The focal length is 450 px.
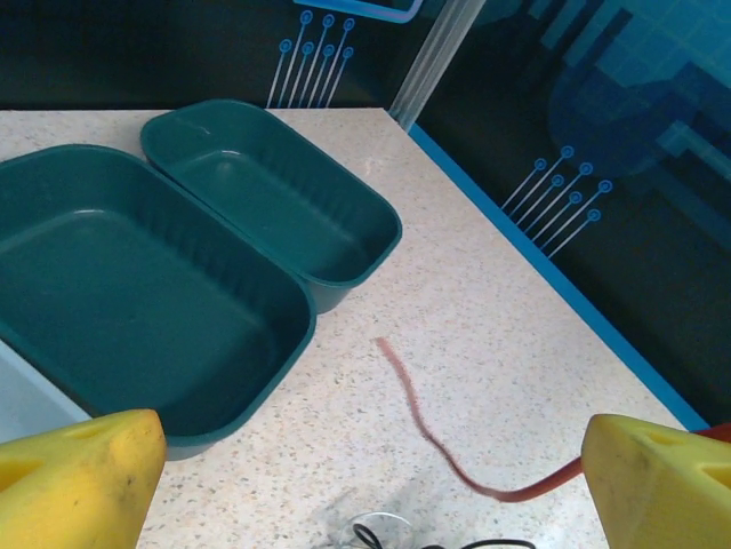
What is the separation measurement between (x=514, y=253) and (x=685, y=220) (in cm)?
21.4

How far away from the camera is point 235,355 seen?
0.357 metres

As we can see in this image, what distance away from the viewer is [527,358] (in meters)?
0.513

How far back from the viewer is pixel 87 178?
35.9cm

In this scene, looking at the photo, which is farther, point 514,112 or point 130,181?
point 514,112

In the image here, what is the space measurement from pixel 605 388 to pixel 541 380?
10.4 centimetres

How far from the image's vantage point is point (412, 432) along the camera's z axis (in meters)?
0.387

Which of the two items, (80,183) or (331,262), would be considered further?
(331,262)

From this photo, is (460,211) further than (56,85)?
Yes

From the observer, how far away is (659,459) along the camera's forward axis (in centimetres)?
7.0

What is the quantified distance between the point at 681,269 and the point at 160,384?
0.626 metres

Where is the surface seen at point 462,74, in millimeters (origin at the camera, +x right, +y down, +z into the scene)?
(159, -326, 727)

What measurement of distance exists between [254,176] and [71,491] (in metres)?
0.471

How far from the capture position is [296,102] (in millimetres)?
652

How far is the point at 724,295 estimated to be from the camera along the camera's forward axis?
554 mm

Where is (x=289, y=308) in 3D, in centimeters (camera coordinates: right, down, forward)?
(-6.1, 2.8, 36.0)

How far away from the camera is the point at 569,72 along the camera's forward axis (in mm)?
614
